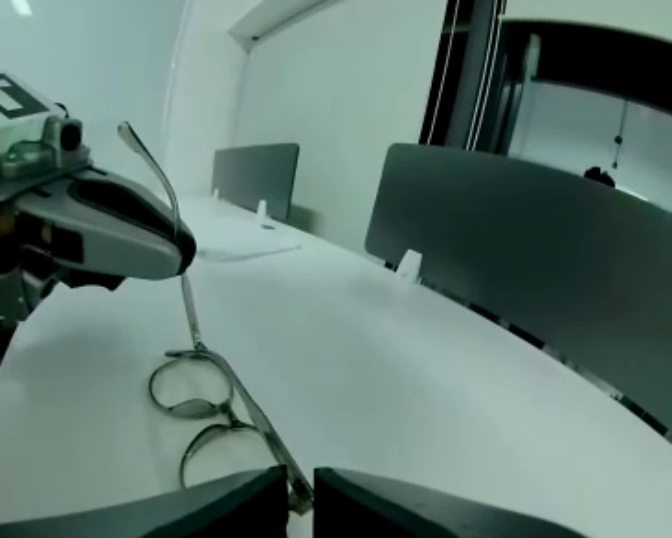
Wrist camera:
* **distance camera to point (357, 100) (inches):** 37.9
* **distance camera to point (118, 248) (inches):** 4.8
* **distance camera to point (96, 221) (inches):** 4.7
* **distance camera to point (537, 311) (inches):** 15.4
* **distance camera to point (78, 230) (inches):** 4.3
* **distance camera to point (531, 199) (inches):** 15.8
